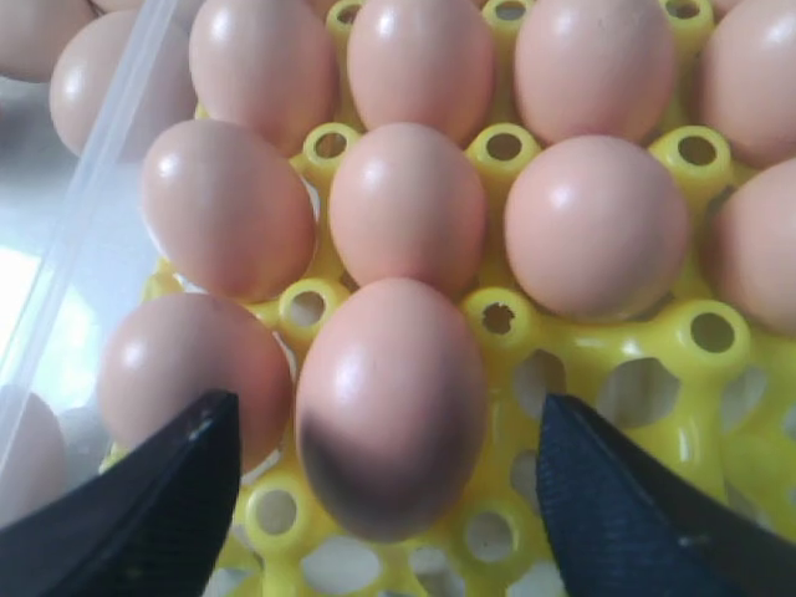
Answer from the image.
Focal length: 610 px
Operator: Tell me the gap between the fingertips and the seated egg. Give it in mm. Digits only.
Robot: 10
